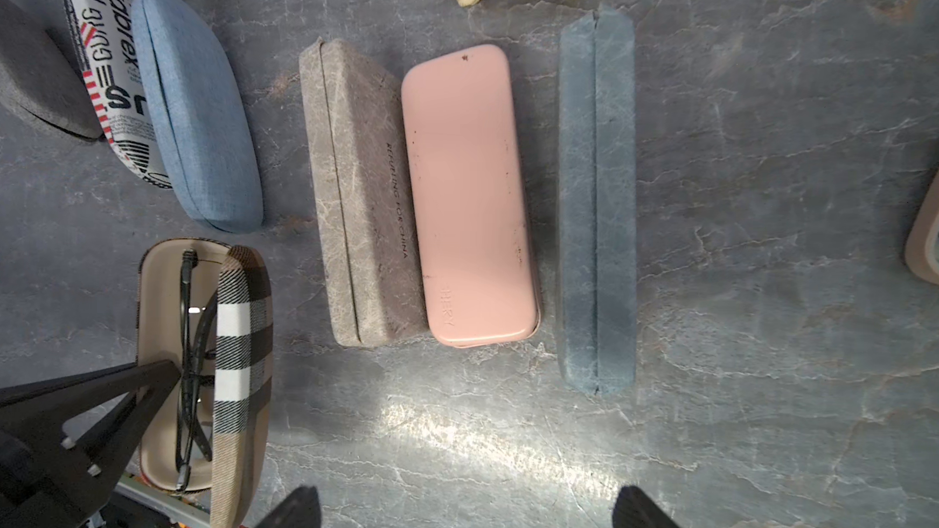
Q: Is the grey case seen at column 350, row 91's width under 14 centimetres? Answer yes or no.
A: yes
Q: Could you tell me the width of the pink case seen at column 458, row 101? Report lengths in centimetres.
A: Roughly 6.6 centimetres.
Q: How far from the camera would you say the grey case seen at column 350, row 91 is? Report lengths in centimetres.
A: Somewhere near 19.8 centimetres.
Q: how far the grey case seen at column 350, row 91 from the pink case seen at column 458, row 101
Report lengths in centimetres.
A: They're about 6.1 centimetres apart.
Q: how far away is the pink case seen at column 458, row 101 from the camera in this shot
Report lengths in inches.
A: Roughly 8.4 inches.
